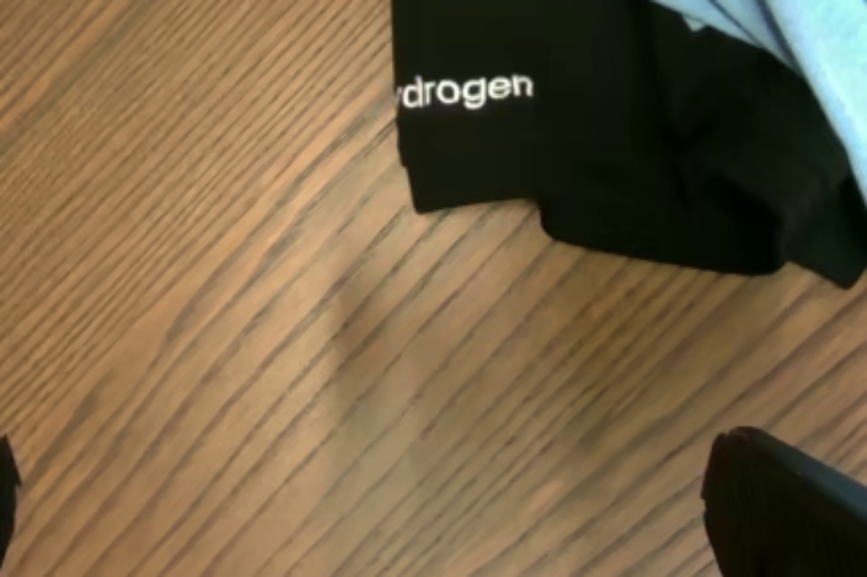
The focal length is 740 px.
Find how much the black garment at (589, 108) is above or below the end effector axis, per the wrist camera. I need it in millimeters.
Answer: Up 5mm.
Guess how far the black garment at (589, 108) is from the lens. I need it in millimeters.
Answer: About 215mm.
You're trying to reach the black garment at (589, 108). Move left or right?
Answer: Right.
